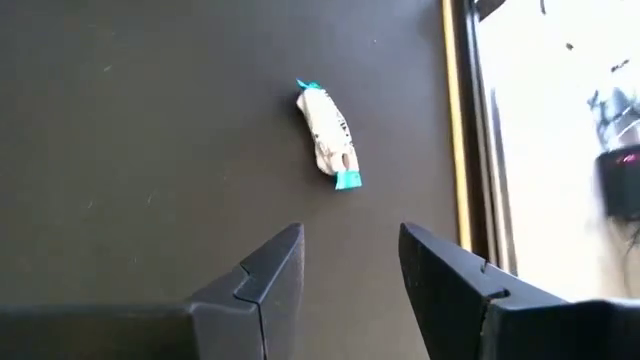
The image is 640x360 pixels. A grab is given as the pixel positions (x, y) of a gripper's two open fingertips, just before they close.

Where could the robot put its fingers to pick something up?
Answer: [[288, 129], [349, 117]]

